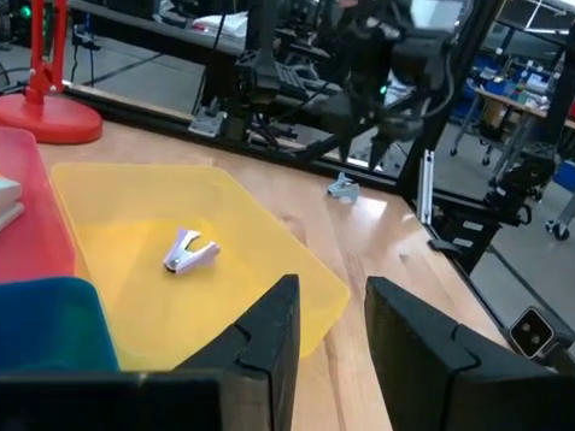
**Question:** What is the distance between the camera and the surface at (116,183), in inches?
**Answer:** 16.3 in

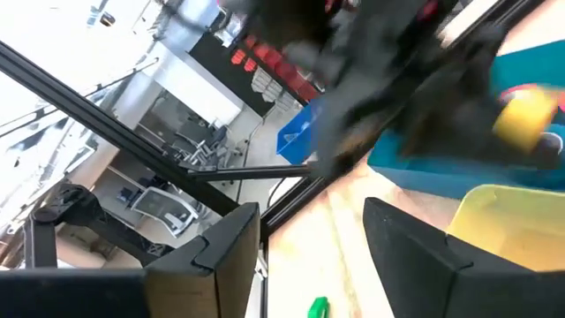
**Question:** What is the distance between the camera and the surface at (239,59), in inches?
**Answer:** 100.4 in

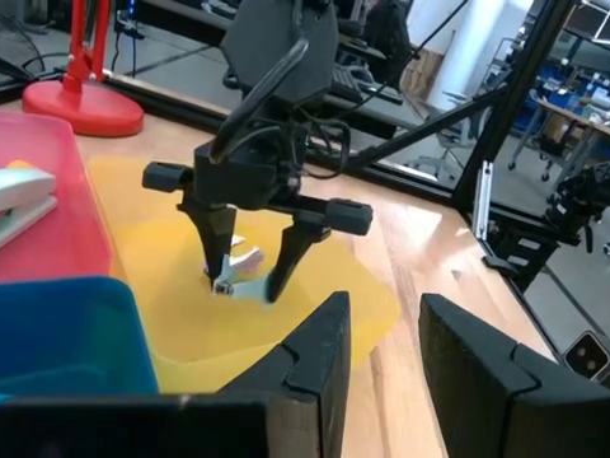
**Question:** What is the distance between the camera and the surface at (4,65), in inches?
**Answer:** 24.4 in

